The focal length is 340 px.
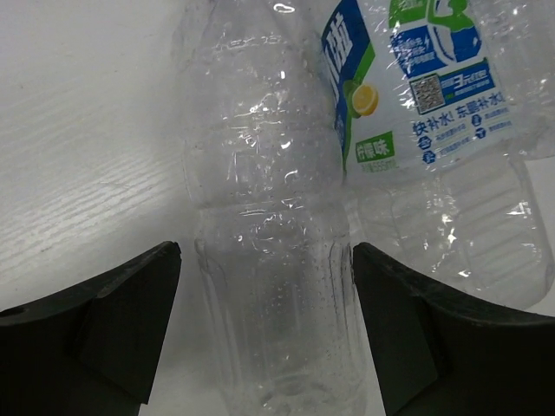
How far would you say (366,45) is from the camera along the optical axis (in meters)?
0.120

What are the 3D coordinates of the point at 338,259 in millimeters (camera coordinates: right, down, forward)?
(28, 22, 162)

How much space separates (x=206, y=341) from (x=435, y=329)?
0.399 feet

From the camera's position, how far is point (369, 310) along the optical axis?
12.7 cm

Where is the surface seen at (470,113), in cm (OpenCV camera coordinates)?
(7.0, -3.7, 12.3)

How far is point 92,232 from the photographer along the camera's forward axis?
0.153 m

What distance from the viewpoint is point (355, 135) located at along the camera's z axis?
5.35 inches

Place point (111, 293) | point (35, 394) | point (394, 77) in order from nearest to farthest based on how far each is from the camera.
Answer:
1. point (35, 394)
2. point (111, 293)
3. point (394, 77)

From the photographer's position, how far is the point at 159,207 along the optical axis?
159 millimetres

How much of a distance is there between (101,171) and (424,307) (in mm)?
142

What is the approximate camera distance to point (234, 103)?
0.482 ft

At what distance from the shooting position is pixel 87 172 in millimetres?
152

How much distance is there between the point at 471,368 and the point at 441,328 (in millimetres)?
11

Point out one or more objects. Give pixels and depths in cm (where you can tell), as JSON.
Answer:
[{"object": "table", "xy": [87, 130], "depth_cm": 15.1}, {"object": "blue-labelled bottle", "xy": [434, 130], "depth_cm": 12.2}, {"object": "clear bottle", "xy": [269, 173]}]

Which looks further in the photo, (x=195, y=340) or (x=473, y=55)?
(x=195, y=340)

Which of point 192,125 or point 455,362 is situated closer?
point 455,362

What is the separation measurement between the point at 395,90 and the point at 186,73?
3.68 inches

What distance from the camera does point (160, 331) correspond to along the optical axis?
0.128 m
